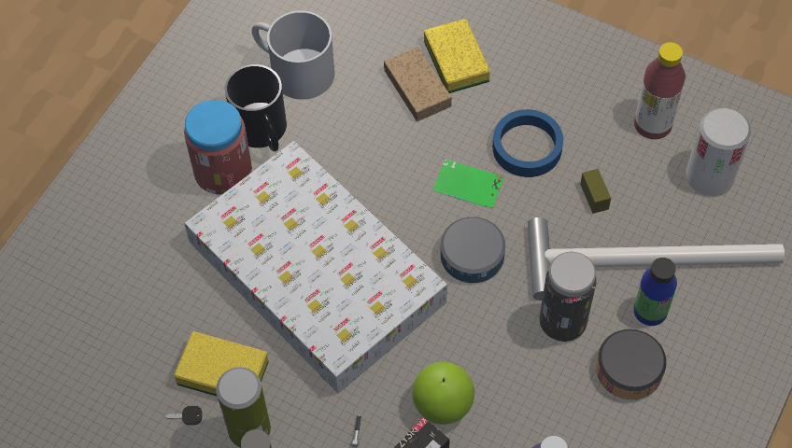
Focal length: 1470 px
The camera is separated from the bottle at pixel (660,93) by 194 centimeters.
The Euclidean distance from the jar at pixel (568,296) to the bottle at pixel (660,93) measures 34 centimeters.
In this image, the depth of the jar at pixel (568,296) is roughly 177 centimeters.
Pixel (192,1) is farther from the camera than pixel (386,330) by 33 centimeters.
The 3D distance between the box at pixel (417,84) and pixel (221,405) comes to 58 centimeters.
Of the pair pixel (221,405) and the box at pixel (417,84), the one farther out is the box at pixel (417,84).
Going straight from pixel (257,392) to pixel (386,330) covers 21 centimeters.
